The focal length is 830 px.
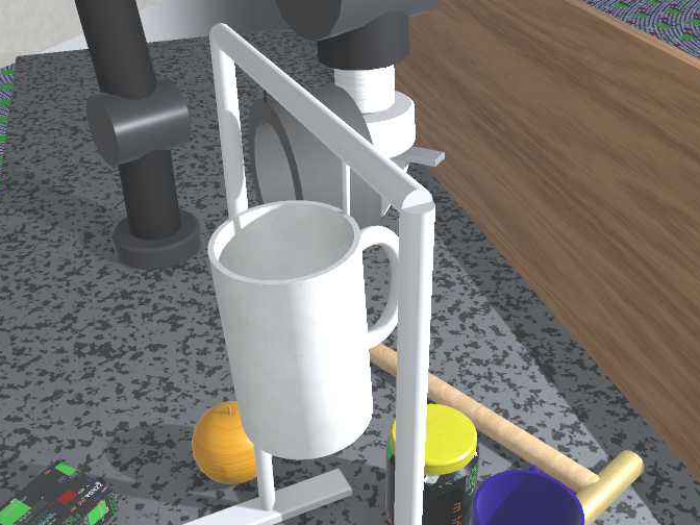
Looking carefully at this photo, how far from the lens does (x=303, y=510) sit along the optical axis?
30.76 inches

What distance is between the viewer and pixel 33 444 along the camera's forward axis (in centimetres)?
86.8

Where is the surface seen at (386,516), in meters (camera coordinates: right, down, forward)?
(0.034, 0.235, 0.770)

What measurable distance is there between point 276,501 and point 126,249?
49.1 cm

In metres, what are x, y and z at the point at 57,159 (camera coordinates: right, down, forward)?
(-0.513, -0.180, 1.460)

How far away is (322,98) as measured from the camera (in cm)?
49.0

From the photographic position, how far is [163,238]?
1.154 meters

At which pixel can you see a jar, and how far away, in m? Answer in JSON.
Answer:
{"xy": [442, 468], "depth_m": 0.696}

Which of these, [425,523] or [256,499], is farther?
[256,499]

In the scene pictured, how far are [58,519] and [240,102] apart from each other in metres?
1.080

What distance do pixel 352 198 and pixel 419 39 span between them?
1281 millimetres

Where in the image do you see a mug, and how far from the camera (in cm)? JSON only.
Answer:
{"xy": [300, 323], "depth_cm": 38.1}

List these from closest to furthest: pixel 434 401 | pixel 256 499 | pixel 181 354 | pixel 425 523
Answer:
pixel 425 523, pixel 256 499, pixel 434 401, pixel 181 354

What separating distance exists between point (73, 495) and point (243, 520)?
0.160m

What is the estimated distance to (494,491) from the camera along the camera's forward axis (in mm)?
690

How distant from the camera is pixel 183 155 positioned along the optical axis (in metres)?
1.465

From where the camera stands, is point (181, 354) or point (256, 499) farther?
point (181, 354)

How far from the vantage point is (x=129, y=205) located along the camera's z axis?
3.709 feet

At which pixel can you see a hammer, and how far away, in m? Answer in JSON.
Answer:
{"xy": [531, 447], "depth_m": 0.820}

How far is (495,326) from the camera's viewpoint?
1027 mm
